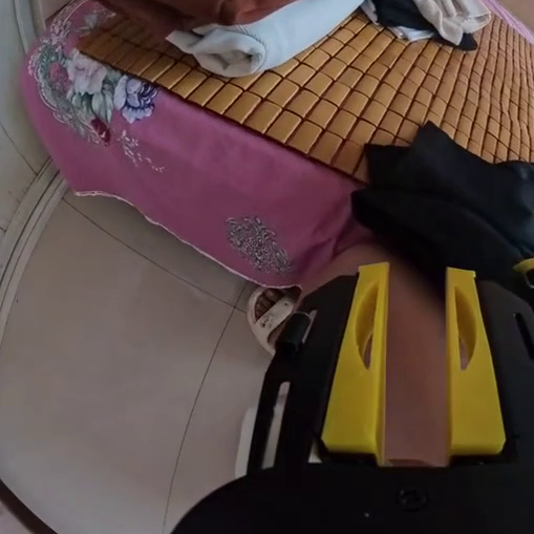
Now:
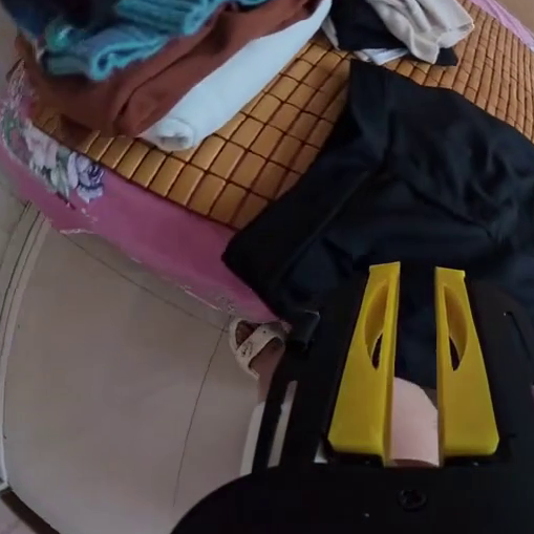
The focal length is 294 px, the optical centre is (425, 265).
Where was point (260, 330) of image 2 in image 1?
[281, 303]
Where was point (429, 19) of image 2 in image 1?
[455, 5]
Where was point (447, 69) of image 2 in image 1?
[467, 53]
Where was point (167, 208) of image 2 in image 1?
[223, 125]
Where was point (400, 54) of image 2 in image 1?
[428, 35]
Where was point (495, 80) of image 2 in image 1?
[508, 67]
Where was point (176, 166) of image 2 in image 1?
[235, 91]
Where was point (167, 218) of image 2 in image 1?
[221, 135]
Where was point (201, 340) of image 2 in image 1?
[212, 317]
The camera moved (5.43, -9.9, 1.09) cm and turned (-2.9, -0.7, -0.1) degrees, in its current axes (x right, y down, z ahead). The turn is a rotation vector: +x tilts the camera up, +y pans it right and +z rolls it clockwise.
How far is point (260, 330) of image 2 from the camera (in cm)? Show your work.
Same point in image 1: (281, 303)
Lens distortion: too large to triangulate
Depth by eye ≈ 65.8 cm
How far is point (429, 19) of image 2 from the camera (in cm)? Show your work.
Same point in image 1: (455, 5)
Lens distortion: too large to triangulate
Depth by eye ≈ 38.0 cm
